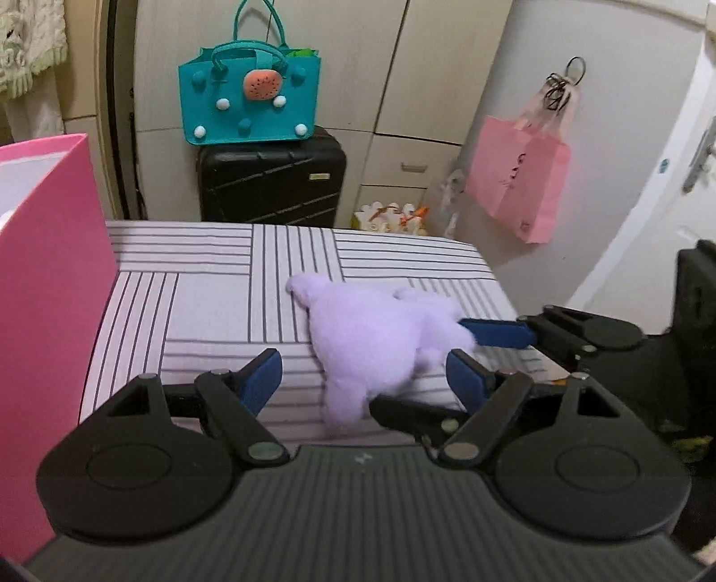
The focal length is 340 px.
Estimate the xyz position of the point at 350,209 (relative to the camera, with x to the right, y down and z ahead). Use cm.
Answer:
(-3.4, -22.7, 111.4)

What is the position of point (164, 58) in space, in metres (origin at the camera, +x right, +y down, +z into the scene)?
(-0.474, -0.527, 0.574)

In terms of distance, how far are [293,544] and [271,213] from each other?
2.527 feet

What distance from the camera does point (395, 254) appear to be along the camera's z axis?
0.944ft

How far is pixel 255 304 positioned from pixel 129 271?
0.10 m

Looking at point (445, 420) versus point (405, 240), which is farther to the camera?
point (405, 240)

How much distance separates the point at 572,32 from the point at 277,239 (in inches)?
36.05

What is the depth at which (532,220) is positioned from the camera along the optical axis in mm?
700

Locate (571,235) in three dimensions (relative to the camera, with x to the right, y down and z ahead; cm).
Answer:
(49.4, -9.8, 66.8)

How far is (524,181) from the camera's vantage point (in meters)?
0.72

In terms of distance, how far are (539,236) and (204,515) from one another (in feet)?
2.71

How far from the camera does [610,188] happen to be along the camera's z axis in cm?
55.1

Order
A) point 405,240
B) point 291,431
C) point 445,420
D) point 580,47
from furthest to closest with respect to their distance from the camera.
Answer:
point 580,47 → point 405,240 → point 291,431 → point 445,420

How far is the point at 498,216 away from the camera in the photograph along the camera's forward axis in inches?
32.24

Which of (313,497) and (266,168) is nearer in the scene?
(313,497)

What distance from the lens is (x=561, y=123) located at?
636mm

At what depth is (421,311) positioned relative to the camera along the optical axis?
0.647 feet

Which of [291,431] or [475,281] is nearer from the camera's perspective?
[291,431]

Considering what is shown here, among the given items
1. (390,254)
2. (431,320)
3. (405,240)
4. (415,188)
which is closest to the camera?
(431,320)

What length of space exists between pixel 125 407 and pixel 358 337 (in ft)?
0.41

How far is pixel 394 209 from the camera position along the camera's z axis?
3.724ft

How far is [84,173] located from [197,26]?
71.1 centimetres

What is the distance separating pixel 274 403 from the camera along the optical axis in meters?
0.17
